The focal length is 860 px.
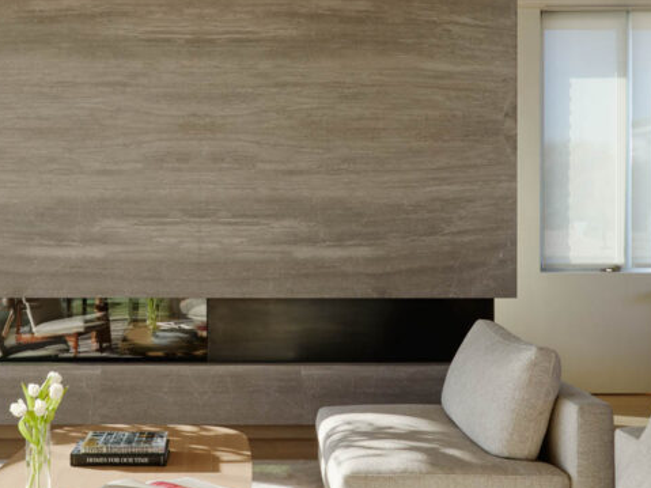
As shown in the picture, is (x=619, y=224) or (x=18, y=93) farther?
(x=619, y=224)

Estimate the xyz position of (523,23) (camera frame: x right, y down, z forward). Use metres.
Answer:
(1.42, -1.61, 6.55)

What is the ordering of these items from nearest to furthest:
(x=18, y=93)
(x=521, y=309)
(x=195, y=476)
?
(x=195, y=476) → (x=18, y=93) → (x=521, y=309)

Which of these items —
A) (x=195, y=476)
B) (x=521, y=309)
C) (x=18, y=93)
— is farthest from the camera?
(x=521, y=309)

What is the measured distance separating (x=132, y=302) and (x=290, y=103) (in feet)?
4.90

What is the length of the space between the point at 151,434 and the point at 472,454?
47.6 inches

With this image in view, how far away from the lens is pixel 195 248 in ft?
16.4

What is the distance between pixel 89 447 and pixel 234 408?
6.59 feet

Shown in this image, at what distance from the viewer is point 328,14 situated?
5070 mm

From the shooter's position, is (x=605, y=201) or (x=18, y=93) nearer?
(x=18, y=93)

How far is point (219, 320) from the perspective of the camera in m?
5.11

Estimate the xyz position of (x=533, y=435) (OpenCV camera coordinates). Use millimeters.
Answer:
(728, 686, 3275)

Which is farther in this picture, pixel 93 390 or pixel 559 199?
pixel 559 199

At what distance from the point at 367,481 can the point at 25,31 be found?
10.8 feet

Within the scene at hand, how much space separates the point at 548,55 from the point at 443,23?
1748mm

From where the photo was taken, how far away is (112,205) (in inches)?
193

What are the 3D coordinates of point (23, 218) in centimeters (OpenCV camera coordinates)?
(-176, -15, 484)

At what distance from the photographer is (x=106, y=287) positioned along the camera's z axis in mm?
4949

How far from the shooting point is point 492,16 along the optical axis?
17.2ft

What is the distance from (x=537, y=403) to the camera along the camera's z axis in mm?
3259

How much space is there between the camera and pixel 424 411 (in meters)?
4.00

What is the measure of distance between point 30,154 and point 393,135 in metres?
2.13

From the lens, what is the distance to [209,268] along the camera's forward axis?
502cm
